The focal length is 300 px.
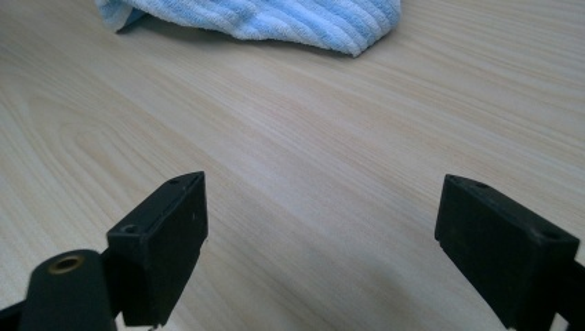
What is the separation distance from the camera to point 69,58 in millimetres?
213

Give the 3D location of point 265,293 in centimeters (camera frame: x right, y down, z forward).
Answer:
(-1.1, 5.3, 12.3)

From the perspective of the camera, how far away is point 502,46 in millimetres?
201

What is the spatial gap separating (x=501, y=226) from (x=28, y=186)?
0.207m

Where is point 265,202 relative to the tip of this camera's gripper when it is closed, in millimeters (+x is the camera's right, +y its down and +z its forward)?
(-22, 11, 33)

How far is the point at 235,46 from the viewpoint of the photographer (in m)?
0.212

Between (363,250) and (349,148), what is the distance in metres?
0.055

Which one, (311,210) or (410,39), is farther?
(410,39)

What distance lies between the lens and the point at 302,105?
0.584 ft

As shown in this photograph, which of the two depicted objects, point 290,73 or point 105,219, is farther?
point 290,73

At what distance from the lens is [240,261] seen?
13.1 cm

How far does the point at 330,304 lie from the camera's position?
0.119 metres

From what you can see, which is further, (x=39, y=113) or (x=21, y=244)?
(x=39, y=113)

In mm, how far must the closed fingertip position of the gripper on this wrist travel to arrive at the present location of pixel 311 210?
33

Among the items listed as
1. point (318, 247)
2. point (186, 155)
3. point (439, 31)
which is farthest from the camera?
point (439, 31)

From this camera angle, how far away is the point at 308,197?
0.145m

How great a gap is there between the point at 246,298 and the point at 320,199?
5.5 centimetres

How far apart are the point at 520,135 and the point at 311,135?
0.368 feet

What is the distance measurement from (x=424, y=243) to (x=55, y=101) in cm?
22.9

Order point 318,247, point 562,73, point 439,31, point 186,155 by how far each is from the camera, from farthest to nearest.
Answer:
point 439,31, point 562,73, point 186,155, point 318,247

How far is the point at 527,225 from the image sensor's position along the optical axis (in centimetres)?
6.1

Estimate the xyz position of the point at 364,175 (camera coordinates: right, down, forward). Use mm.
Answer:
(36, 5, 150)

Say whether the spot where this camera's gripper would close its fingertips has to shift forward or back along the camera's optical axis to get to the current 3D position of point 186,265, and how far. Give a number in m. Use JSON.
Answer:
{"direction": "back", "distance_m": 0.030}

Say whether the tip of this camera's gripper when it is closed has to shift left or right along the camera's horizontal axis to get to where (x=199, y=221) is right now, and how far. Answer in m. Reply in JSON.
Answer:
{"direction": "left", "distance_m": 0.037}

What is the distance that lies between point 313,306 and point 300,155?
0.074m

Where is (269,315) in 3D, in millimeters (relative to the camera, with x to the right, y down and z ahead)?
(-9, 59, 118)

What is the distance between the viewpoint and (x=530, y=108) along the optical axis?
0.169 m
